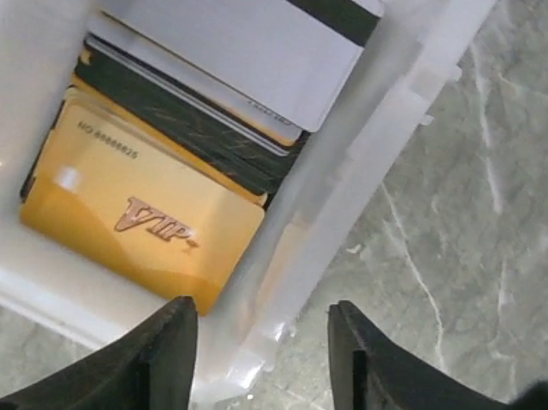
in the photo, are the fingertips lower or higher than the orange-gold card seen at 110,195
lower
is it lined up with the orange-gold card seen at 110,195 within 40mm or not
no
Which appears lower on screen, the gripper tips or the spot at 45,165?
the gripper tips
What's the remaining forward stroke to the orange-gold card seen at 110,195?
71mm
